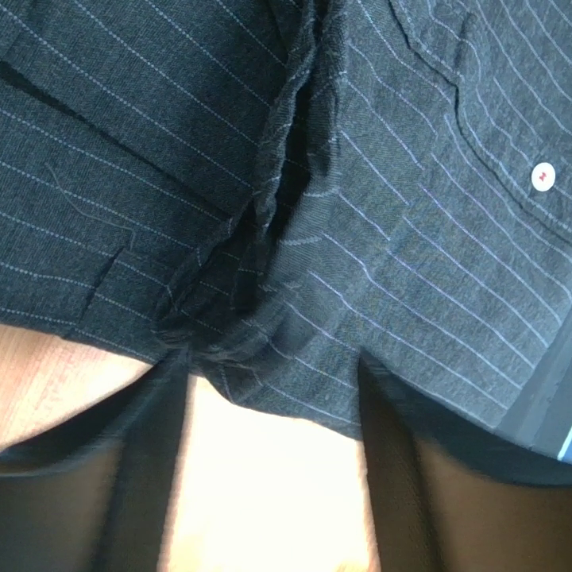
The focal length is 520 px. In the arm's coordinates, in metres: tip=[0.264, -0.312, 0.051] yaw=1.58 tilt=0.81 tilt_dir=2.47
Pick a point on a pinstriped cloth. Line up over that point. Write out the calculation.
Pinstriped cloth: pixel (148, 175)
Going straight down, the gripper lands at: (271, 356)
Error right in the picture ≈ -0.024 m
Error up in the picture ≈ 0.050 m
Picture right, in the arm's axes = (cos(yaw), sin(yaw)) = (cos(1.58), sin(1.58)) = (-0.009, 1.000)
Picture up, in the arm's axes = (-sin(yaw), cos(yaw)) = (-1.000, -0.009)
Move = error right × picture right + error up × picture up = -0.024 × (-0.009, 1.000) + 0.050 × (-1.000, -0.009) = (-0.050, -0.024) m
Target = tip + move = (0.264, -0.312) + (-0.050, -0.024) = (0.214, -0.336) m
Length of the move = √((-0.050)² + (-0.024)²) = 0.055 m
Lined up before the move (within 0.02 m)? 0.055 ≥ 0.02, so no
